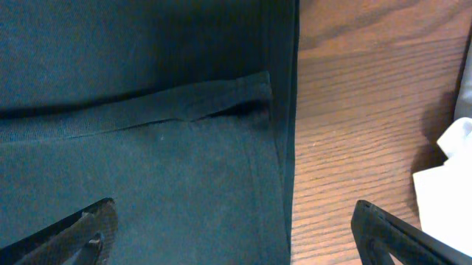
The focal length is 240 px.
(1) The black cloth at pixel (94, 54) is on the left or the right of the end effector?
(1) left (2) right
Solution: (1)
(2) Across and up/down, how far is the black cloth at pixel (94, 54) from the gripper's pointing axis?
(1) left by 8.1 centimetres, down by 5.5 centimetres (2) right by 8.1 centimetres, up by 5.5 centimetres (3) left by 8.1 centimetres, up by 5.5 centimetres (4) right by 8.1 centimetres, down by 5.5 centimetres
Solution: (3)
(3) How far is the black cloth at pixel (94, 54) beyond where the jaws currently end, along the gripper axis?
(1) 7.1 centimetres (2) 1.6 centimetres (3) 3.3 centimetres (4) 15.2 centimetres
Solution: (1)
